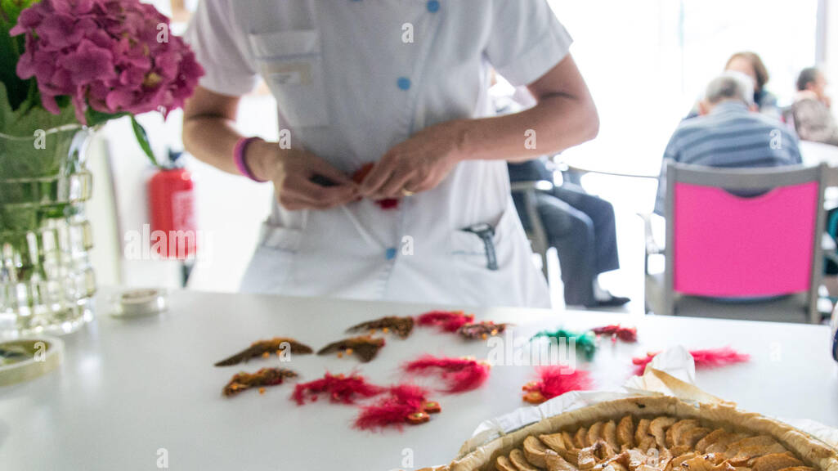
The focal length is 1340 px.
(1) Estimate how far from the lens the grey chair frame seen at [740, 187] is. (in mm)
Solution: Looks like 4174mm.
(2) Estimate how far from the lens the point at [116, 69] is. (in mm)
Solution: Looks like 2886mm.
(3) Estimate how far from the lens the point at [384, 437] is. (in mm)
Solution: Looks like 2746mm.
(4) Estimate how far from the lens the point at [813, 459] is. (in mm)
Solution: Looks like 2516mm.
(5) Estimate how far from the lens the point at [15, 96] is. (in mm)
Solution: Looks like 2939mm.
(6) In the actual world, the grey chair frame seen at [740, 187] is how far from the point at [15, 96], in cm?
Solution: I'd say 217.5cm.
